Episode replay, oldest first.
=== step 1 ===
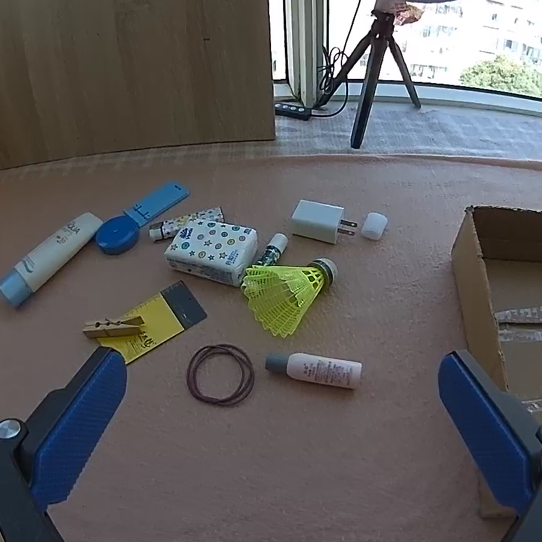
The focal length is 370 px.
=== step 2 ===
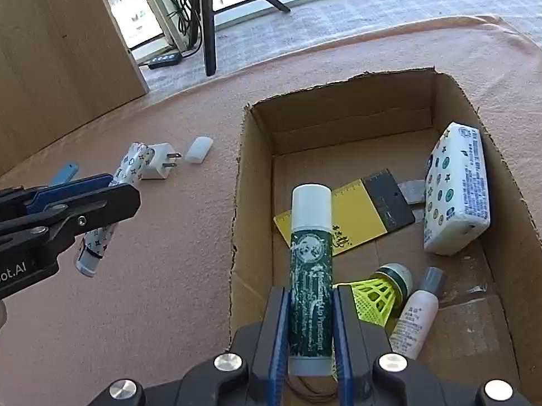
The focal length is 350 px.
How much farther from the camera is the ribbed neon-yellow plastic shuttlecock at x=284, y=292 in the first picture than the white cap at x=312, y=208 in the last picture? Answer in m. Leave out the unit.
0.153
